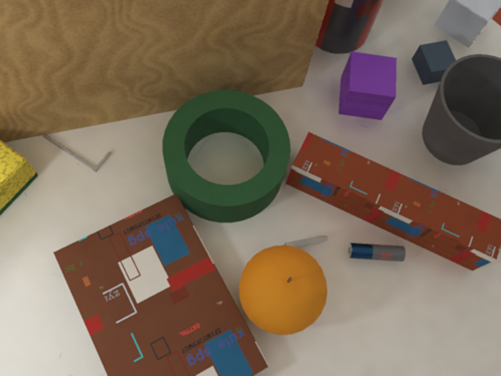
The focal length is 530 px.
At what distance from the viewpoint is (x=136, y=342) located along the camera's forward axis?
429mm

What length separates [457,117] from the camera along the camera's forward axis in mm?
548

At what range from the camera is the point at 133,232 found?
0.462 metres

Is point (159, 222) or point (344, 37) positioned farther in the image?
point (344, 37)

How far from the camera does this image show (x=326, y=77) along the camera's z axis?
1.836ft

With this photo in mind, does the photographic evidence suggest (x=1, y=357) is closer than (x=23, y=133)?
Yes

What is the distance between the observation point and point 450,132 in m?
0.475

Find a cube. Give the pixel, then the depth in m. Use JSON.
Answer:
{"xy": [368, 85], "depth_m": 0.505}

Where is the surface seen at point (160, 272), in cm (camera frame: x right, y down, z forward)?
(-7.7, 7.3, 45.1)

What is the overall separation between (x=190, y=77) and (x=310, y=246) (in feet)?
0.629

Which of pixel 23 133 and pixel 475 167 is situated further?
pixel 475 167

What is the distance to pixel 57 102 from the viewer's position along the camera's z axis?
0.467 m

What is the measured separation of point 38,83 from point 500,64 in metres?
0.413

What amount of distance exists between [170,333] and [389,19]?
41.5 cm

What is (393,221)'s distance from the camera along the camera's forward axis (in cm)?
47.6

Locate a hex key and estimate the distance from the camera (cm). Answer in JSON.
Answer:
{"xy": [77, 156], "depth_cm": 50.3}

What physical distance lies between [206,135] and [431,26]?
291mm

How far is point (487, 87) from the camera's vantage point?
51.3 cm

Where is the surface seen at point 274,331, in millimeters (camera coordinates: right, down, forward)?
(19, 115, 421)
